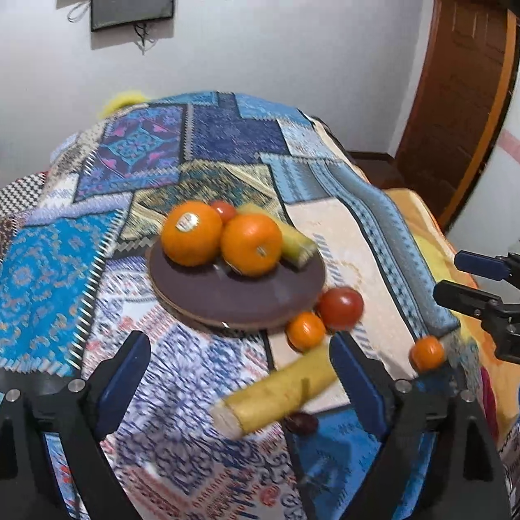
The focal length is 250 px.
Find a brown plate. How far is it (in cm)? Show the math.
Pixel: (240, 296)
Edge pixels: (153, 284), (319, 294)
Apparent size = √((319 - 153)² + (294 - 284)²) = 166 px
Real size ≈ 15.9 cm
Depth = focal length × real size / apparent size = 250 × 15.9 / 166 = 23.9 cm
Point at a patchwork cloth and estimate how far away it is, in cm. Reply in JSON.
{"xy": [46, 262], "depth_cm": 25.9}
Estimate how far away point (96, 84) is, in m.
0.854
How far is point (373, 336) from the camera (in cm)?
22.9
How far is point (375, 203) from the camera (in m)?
0.345
